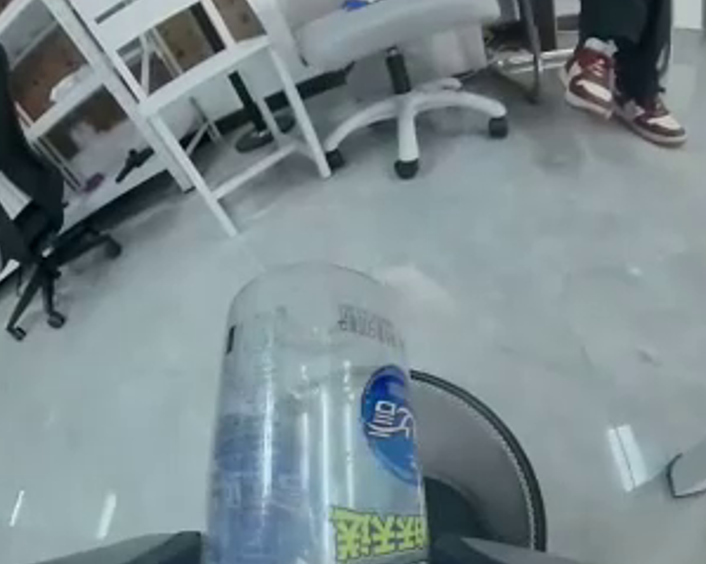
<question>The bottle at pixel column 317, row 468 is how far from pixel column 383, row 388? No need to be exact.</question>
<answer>around 29 millimeters</answer>
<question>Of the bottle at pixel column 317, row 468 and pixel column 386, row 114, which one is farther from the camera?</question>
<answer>pixel column 386, row 114</answer>
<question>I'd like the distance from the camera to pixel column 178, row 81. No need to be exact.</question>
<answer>around 1005 millimeters</answer>
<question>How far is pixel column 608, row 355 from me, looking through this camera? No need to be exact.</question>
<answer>around 490 millimeters</answer>
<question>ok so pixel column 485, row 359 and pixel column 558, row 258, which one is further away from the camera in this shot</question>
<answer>pixel column 558, row 258</answer>
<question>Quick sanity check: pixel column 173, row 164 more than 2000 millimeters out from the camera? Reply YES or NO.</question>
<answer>NO</answer>
